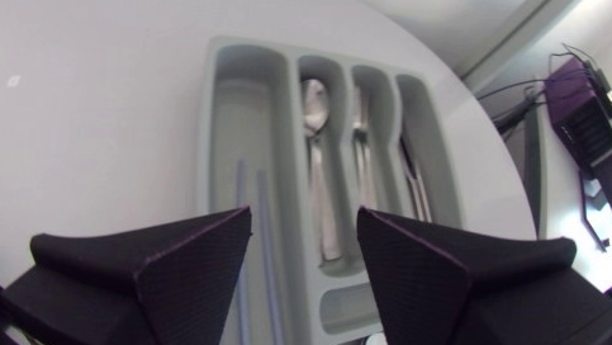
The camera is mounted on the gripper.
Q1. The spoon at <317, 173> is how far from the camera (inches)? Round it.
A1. 12

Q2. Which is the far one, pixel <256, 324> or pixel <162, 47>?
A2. pixel <162, 47>

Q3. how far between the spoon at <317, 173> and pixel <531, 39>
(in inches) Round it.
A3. 19

